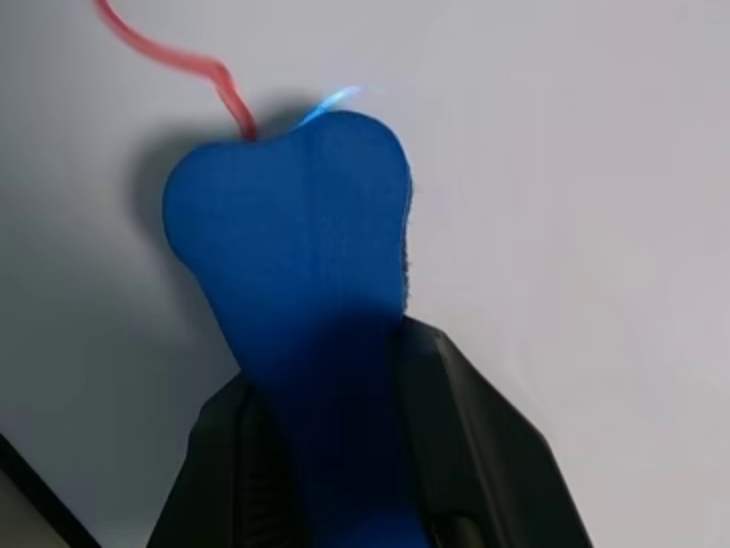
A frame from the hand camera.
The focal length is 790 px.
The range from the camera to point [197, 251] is 12.3 centimetres.
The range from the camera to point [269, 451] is 11.8 centimetres.
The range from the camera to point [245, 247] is 12.2 centimetres.
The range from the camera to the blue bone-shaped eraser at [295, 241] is 12.2 centimetres.
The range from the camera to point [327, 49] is 13.9 centimetres.
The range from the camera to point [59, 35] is 13.7 centimetres.
